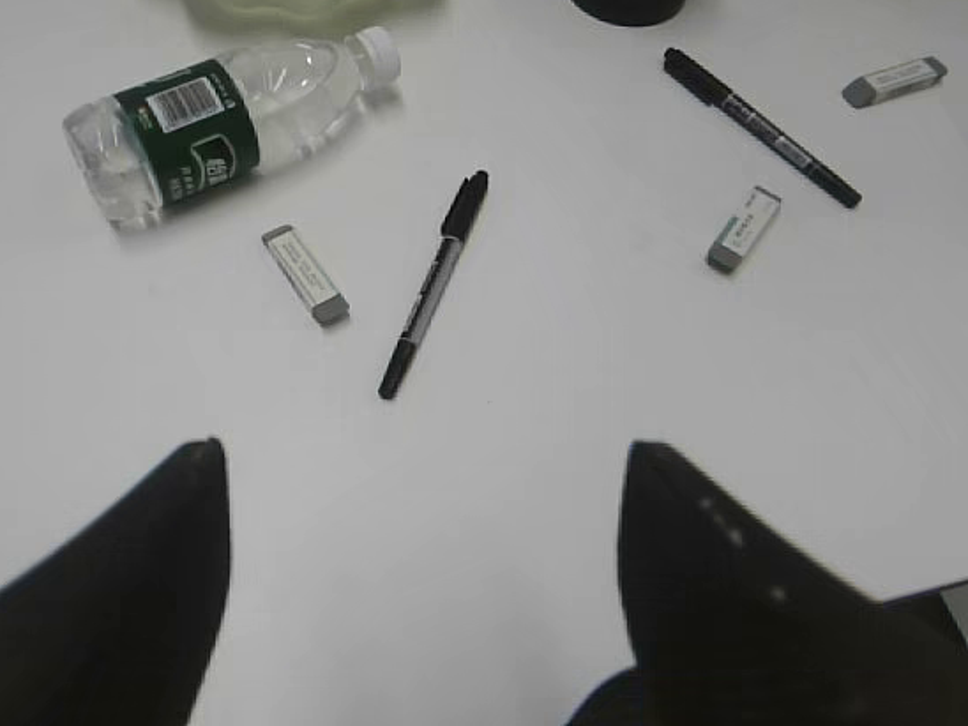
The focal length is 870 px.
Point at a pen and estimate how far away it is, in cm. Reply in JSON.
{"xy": [679, 64], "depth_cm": 51.0}
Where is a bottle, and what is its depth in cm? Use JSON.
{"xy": [161, 142], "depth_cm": 40.8}
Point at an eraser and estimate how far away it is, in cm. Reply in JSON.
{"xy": [283, 241], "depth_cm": 42.7}
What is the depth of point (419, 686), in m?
0.323
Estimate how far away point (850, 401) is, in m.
0.396
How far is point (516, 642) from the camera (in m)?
0.332
